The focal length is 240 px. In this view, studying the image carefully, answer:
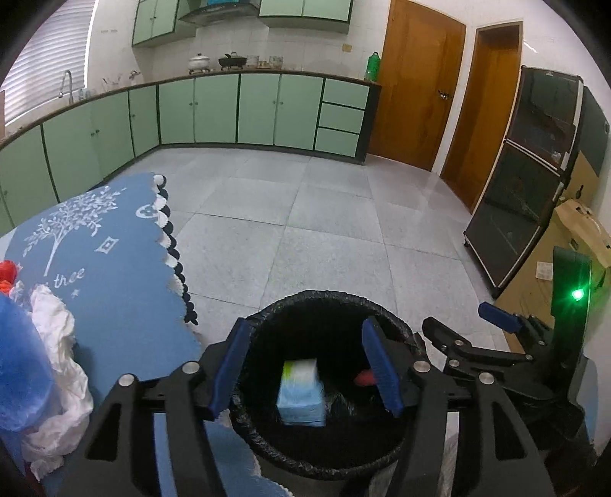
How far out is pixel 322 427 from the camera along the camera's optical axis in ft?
1.378

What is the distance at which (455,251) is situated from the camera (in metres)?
1.135

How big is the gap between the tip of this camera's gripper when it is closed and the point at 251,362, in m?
0.281

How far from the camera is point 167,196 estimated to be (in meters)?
0.390

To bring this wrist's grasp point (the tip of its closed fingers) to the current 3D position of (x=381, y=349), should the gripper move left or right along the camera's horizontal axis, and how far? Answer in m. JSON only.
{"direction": "right", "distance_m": 0.032}

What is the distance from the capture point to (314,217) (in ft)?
3.871

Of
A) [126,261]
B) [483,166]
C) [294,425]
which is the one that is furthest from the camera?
[483,166]

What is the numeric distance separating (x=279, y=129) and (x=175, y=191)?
3.470 feet

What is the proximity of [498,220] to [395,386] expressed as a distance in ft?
4.332

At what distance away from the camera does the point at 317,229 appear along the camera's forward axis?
111.3cm

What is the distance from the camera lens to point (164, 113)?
168.1 cm

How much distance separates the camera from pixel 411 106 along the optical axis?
1.874 meters

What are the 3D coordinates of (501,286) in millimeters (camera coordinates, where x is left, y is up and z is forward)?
(-958, -127, 843)

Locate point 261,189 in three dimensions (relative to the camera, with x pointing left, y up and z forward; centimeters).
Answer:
(27.0, 43.0, 135.6)

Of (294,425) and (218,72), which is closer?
(294,425)

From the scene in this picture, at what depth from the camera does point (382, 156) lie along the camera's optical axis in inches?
89.96

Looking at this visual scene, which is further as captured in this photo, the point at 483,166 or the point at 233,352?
the point at 483,166

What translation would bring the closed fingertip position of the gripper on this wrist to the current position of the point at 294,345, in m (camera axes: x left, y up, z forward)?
(0.023, -0.142, 0.335)

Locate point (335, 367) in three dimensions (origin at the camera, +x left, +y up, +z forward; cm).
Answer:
(-7.1, -25.5, 51.0)

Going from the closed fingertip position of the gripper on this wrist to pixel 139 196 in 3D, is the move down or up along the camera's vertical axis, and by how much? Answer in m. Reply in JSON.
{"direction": "up", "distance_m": 0.120}

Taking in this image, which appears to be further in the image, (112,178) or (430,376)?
(112,178)

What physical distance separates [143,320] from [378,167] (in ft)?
7.149

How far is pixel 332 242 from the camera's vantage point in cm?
105.2

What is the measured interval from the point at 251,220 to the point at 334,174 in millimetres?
864

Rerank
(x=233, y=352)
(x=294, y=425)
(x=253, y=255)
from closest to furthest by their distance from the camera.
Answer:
(x=233, y=352), (x=294, y=425), (x=253, y=255)

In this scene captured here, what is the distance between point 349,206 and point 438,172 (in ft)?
5.555

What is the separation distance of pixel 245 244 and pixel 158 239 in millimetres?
785
